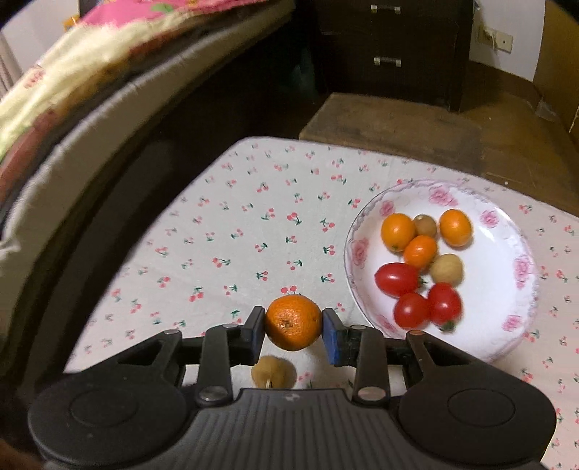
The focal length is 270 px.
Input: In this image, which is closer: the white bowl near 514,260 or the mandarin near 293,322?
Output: The mandarin.
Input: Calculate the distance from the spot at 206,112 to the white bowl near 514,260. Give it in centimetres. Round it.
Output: About 51 cm.
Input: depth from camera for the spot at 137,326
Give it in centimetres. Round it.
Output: About 24 cm.
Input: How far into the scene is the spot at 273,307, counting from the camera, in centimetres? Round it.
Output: About 14 cm.
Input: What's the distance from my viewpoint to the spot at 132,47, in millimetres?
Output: About 256 mm.
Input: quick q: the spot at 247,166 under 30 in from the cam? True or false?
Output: True.
